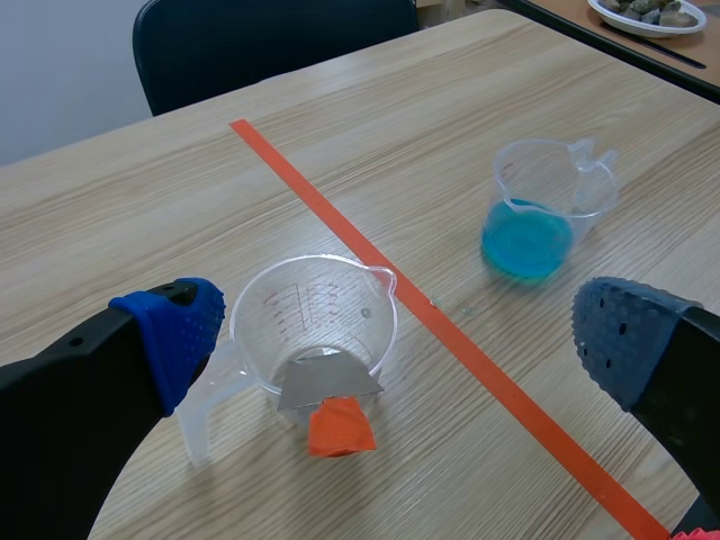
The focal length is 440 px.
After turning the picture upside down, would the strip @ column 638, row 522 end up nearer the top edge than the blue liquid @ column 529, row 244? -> yes
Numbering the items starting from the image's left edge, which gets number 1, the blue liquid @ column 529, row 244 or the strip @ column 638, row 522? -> the blue liquid
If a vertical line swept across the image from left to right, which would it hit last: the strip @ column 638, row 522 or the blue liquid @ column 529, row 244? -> the strip
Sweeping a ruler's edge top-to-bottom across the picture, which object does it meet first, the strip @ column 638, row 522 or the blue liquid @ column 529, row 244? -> the blue liquid
